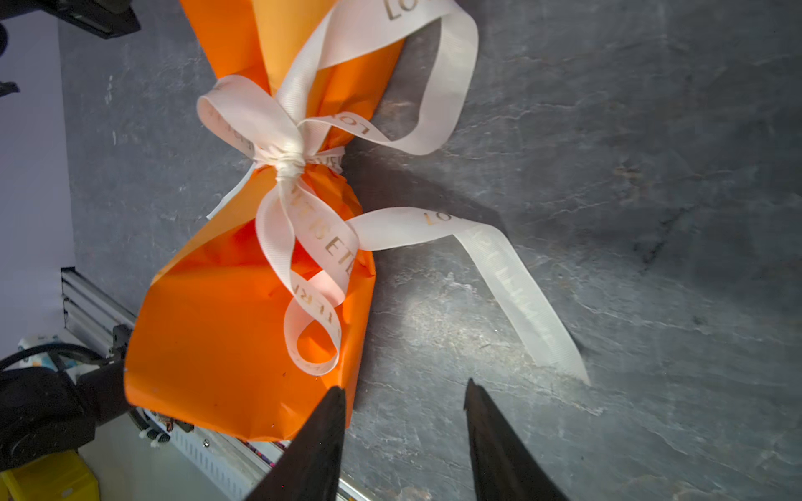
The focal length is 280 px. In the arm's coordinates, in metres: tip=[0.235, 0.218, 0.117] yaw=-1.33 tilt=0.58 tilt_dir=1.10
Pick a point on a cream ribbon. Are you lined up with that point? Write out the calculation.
Cream ribbon: at (290, 161)
Going straight down, the gripper lands at: (471, 306)
Offset right in the picture ≈ -0.086 m
Offset up in the picture ≈ 0.085 m
Picture right, in the arm's axes = (cos(yaw), sin(yaw)) = (cos(-1.33), sin(-1.33)) = (0.238, -0.971)
Picture up, in the arm's axes = (-sin(yaw), cos(yaw)) = (0.971, 0.238)
Move = offset right * picture right + offset up * picture up = -0.086 * (0.238, -0.971) + 0.085 * (0.971, 0.238) = (0.062, 0.104) m
Target = tip + move = (0.235, 0.218) + (0.062, 0.104) = (0.297, 0.322) m
Distance to move = sqrt(0.062^2 + 0.104^2) = 0.121 m
Lined up (within 0.02 m)? 0.121 >= 0.02, so no
